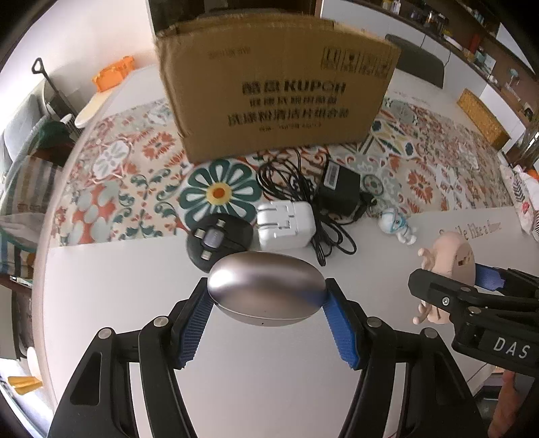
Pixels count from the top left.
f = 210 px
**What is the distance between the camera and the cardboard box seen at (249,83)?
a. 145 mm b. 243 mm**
a

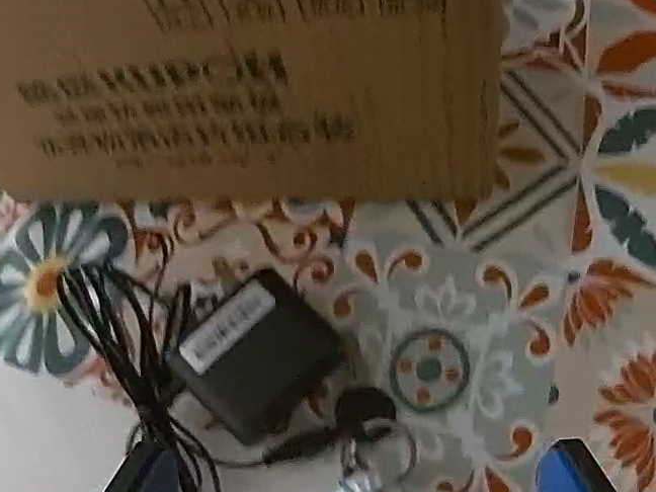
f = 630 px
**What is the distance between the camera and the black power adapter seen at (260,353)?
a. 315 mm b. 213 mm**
b

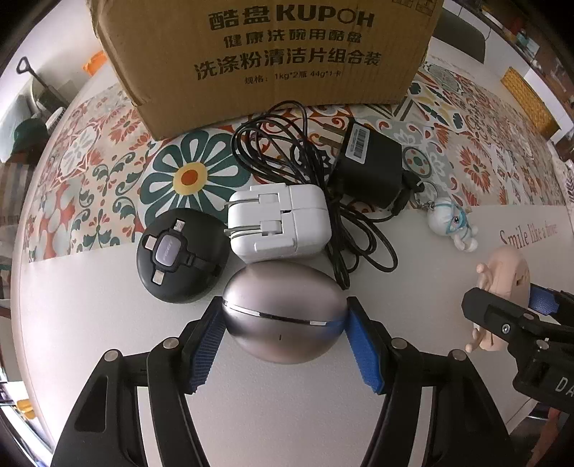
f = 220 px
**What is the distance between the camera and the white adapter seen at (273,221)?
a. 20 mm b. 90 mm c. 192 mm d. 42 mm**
b

